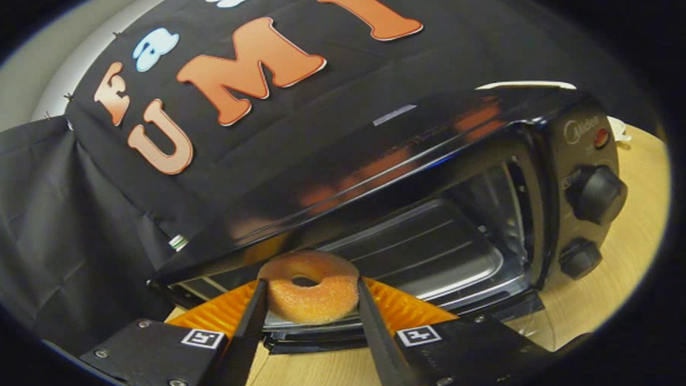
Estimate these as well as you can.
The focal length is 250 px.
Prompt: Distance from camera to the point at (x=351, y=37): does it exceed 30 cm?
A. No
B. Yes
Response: B

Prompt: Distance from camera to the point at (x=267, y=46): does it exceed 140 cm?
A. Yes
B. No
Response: B

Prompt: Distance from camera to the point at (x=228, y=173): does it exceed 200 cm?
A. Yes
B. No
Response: B

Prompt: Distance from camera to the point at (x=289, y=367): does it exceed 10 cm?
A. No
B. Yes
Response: B

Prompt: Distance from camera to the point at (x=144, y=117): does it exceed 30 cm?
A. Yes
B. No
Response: A

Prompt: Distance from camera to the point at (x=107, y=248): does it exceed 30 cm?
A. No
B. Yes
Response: B

